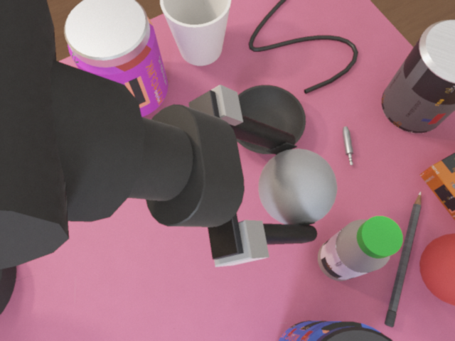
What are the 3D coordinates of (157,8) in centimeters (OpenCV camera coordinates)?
(-23.2, -53.5, 129.9)

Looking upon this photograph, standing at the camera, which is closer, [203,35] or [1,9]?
[1,9]

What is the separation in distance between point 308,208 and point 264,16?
1.018 ft

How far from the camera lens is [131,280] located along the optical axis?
0.402m

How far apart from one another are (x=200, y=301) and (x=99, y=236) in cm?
12.7

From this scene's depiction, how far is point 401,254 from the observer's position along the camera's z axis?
405mm

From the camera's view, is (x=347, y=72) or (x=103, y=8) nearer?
(x=103, y=8)

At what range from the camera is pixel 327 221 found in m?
0.422

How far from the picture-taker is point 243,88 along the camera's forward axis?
0.482 m

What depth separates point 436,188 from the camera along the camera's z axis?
0.424 metres

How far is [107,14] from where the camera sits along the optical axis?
1.240 ft

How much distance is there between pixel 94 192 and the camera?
158 millimetres

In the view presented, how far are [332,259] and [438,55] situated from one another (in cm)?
21.4

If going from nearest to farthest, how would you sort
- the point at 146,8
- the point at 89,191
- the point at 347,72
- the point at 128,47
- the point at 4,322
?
the point at 89,191, the point at 128,47, the point at 4,322, the point at 347,72, the point at 146,8

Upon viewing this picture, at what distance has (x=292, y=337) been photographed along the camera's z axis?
12.53 inches

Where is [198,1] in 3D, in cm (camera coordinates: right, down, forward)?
(-3.4, -20.2, 46.9)

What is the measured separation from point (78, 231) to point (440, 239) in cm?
36.4
